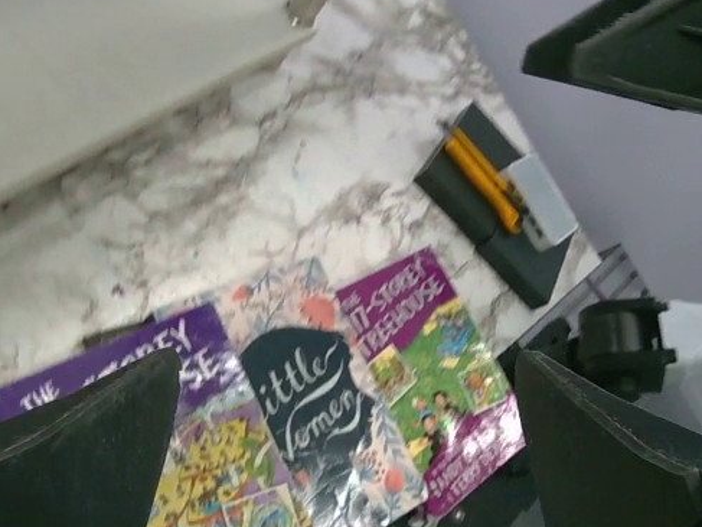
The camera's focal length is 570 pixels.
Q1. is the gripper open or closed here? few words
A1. Open, fingers spread apart

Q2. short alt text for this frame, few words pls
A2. Colorful books on a marble-patterned surface

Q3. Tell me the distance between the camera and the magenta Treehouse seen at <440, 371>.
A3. Close to 48.1 centimeters.

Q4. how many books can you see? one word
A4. Three

